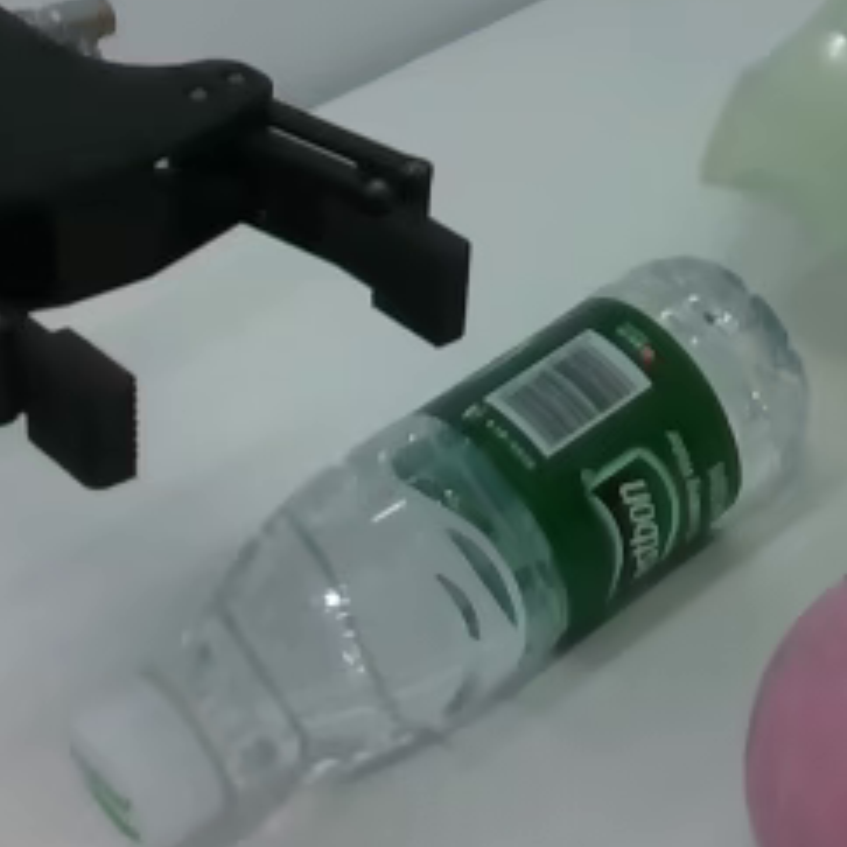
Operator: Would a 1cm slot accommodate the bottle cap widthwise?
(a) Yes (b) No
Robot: (b)
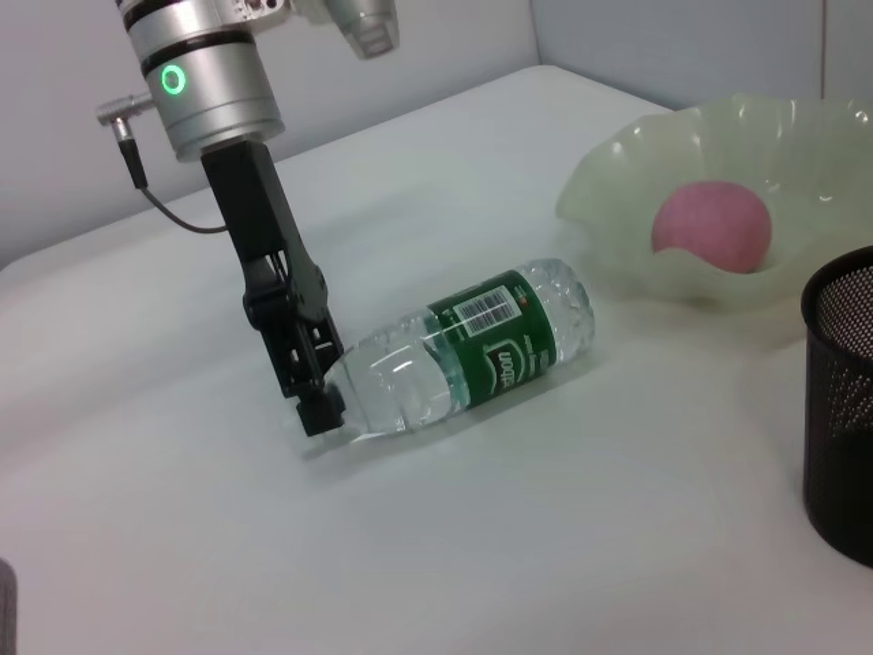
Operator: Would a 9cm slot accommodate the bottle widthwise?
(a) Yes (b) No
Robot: (a)
